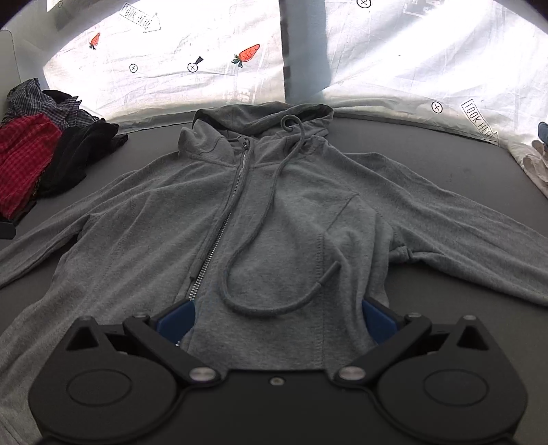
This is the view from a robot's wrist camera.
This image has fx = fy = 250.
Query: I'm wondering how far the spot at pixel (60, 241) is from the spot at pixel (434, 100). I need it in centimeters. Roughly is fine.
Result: I'd say 72 centimeters.
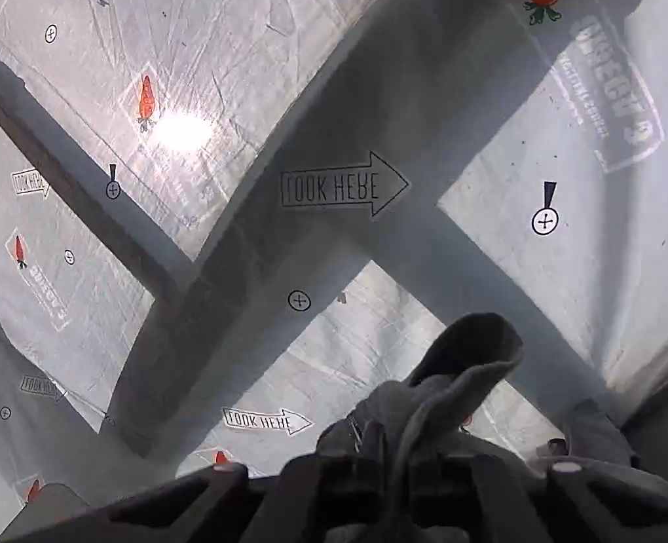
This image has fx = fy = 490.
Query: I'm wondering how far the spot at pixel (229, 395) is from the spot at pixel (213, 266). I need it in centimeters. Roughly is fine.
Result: I'd say 21 centimeters.
